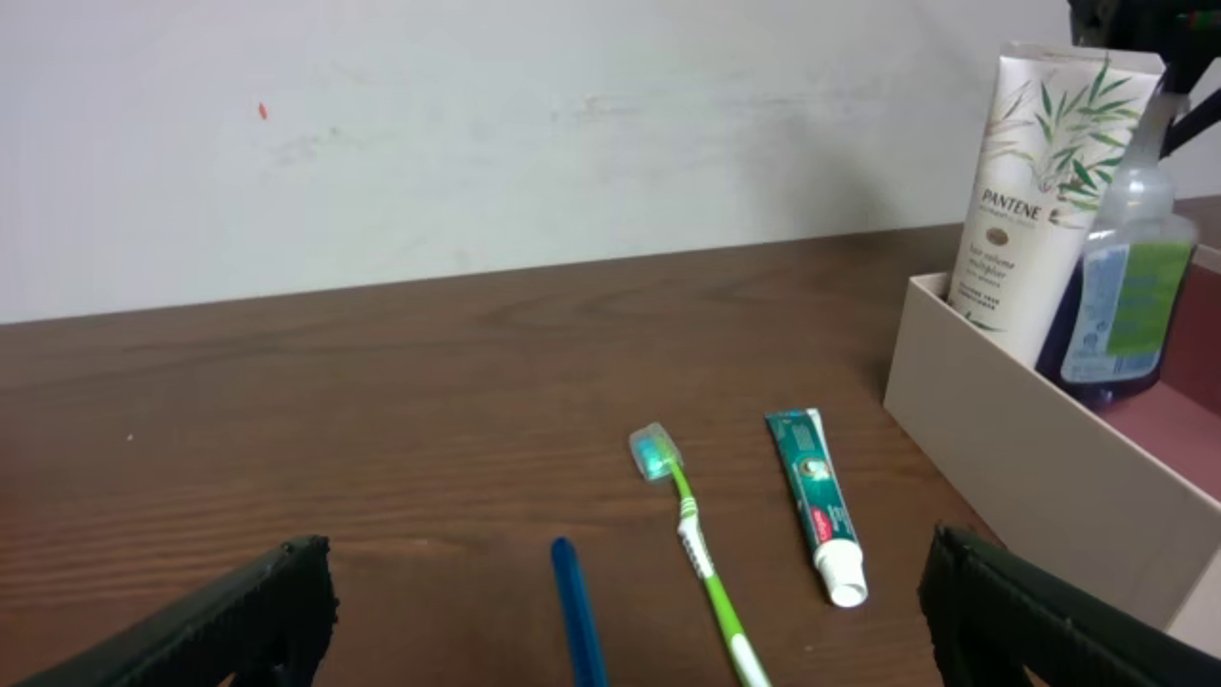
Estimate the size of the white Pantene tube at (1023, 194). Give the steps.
Real span ≈ 12.9 cm
Endpoints: (969, 319), (1087, 50)
Span in pixels = √((1087 - 969)² + (319 - 50)²) = 294 px
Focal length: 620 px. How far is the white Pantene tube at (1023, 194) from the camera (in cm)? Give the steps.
Depth = focal length · real span / span in pixels = 620 · 12.9 / 294 = 27.2 cm
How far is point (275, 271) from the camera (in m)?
0.60
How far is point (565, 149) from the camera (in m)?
0.58
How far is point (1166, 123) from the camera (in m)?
0.29
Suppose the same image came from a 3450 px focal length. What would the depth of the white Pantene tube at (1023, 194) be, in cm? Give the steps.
Depth = focal length · real span / span in pixels = 3450 · 12.9 / 294 = 151.4 cm
